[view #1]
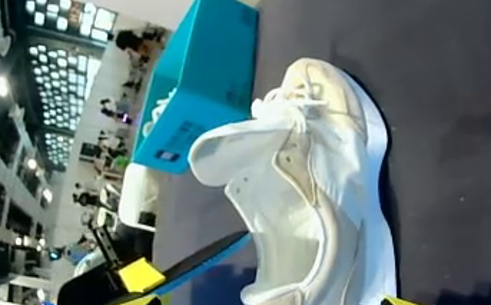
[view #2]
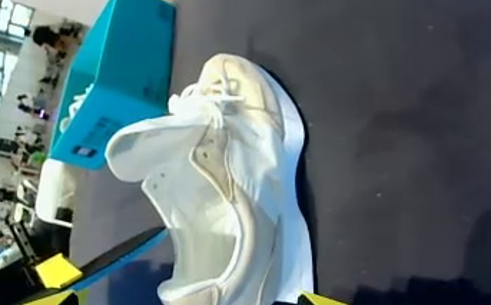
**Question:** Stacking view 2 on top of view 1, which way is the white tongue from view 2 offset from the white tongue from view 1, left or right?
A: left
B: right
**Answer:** A

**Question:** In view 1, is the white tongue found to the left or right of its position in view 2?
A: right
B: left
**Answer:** A

